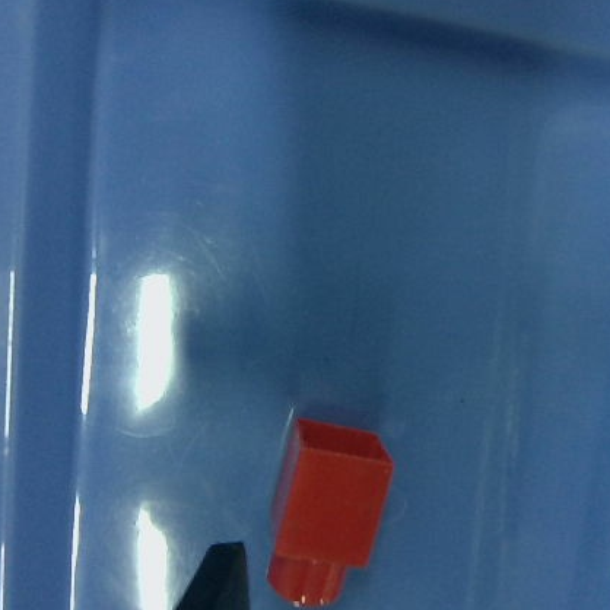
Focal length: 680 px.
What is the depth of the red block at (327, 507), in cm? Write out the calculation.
Real size ≈ 5.9 cm
Edge pixels: (303, 605), (348, 428)
Apparent size = √((348 - 303)² + (605 - 428)²) = 183 px
Distance from the camera = focal length × real size / apparent size = 680 × 5.9 / 183 = 21.9 cm
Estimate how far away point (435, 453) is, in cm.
25.2
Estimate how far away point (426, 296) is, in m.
0.242
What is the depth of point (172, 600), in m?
0.238
